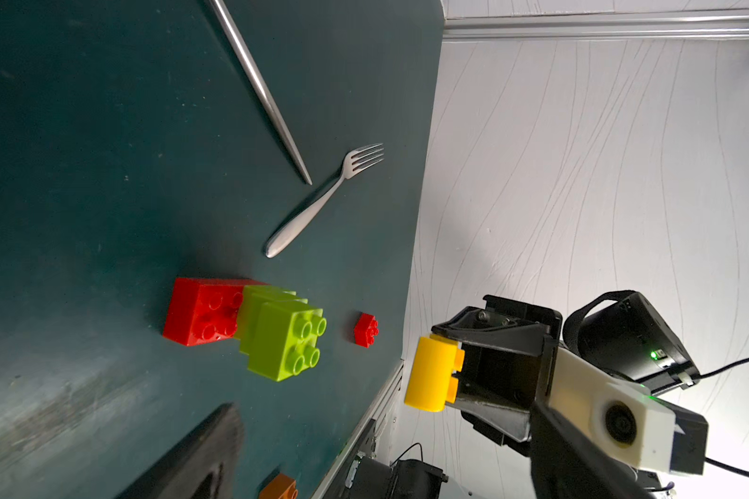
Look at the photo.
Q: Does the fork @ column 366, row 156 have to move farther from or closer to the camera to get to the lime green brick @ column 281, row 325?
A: closer
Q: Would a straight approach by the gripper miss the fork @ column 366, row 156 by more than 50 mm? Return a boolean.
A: False
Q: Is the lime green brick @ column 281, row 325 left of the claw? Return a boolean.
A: True
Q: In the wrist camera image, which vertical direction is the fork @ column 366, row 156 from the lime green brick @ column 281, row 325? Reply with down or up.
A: up
